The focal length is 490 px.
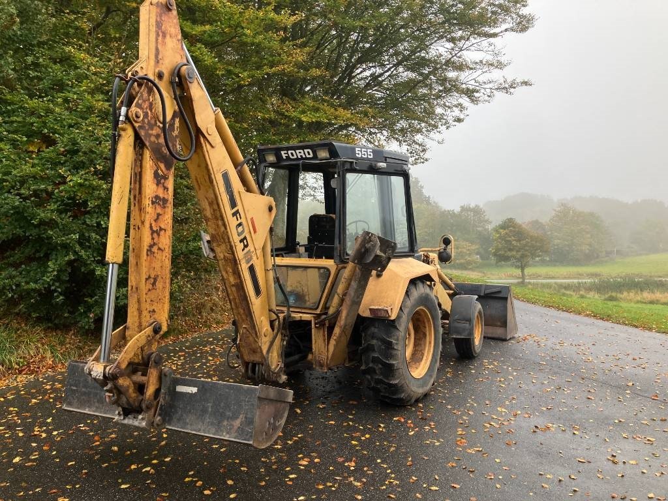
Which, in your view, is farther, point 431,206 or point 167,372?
point 431,206

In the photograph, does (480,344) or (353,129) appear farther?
(353,129)

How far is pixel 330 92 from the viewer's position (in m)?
14.5

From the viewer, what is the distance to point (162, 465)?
3.75 meters

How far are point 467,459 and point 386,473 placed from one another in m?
0.73

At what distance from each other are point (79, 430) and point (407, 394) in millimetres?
3057

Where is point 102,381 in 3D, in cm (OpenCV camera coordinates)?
(-141, 80, 296)

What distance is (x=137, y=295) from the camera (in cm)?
313

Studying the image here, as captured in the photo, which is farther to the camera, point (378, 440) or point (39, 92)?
point (39, 92)

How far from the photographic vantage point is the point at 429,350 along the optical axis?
18.0 ft

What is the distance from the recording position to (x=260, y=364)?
4.24m

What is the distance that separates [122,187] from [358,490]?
8.52 ft

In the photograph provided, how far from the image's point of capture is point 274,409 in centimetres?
328

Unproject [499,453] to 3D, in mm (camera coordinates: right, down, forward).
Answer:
(1383, 1700, 4074)

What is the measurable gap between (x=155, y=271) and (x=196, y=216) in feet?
19.1

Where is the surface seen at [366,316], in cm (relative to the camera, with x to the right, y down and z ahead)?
(31, 64, 470)

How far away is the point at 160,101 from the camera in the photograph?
10.1 ft

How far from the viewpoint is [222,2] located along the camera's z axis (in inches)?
362

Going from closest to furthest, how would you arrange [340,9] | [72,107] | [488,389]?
[488,389] → [72,107] → [340,9]

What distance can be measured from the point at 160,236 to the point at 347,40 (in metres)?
12.8

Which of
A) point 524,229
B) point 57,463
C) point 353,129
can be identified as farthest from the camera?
point 524,229

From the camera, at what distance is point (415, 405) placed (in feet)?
16.8

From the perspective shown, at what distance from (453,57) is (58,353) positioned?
13.6m
